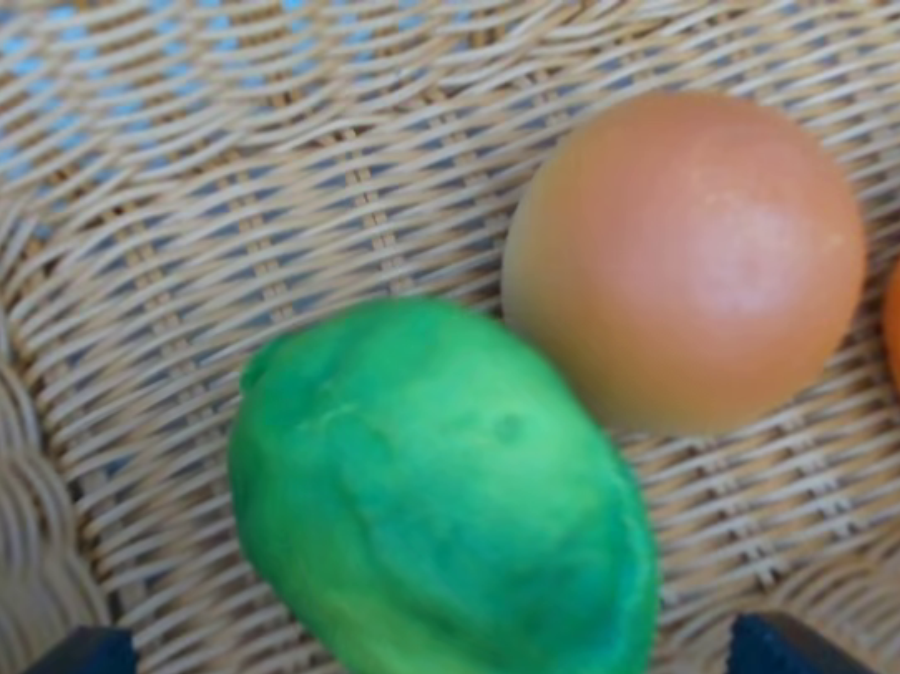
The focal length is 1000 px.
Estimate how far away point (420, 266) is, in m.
0.219
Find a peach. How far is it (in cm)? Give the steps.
Position in the image: (684, 258)
Edge pixels: (569, 134), (810, 385)
Apparent span = sqrt((810 - 569)**2 + (385 - 134)**2) = 348 px
Real span ~ 6.4 cm
Depth = focal length * real span / apparent span = 1000 * 6.4 / 348 = 18.4 cm
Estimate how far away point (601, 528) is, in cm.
15.1
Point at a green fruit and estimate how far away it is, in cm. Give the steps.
Position in the image: (442, 515)
Edge pixels: (314, 635), (583, 408)
Apparent span = sqrt((583 - 314)**2 + (635 - 408)**2) = 352 px
Real span ~ 5.4 cm
Depth = focal length * real span / apparent span = 1000 * 5.4 / 352 = 15.3 cm
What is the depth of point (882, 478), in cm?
22.4
